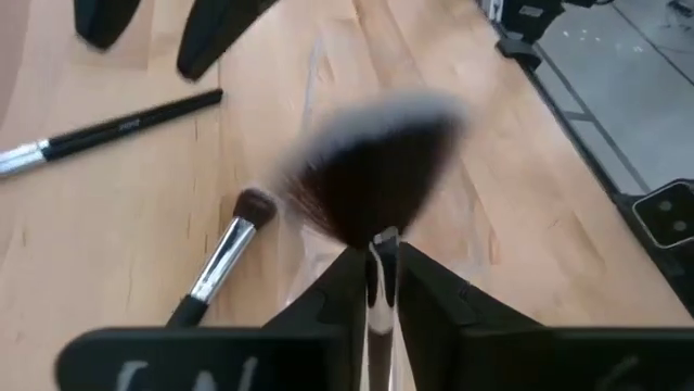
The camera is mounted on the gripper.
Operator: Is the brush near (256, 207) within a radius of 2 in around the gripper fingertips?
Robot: no
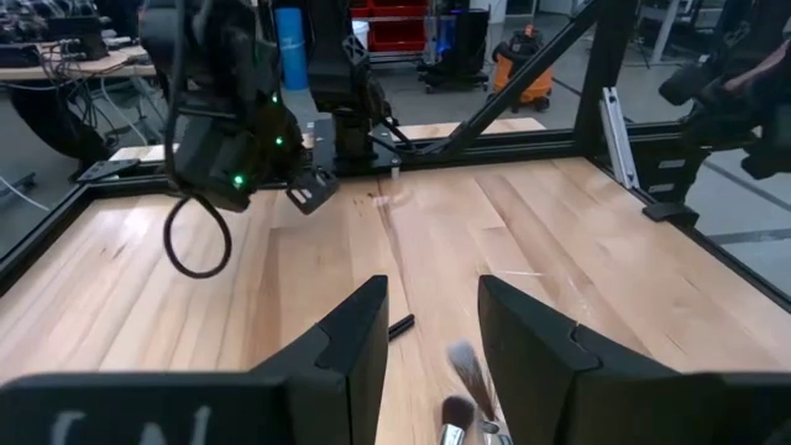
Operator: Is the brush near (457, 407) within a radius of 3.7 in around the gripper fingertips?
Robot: no
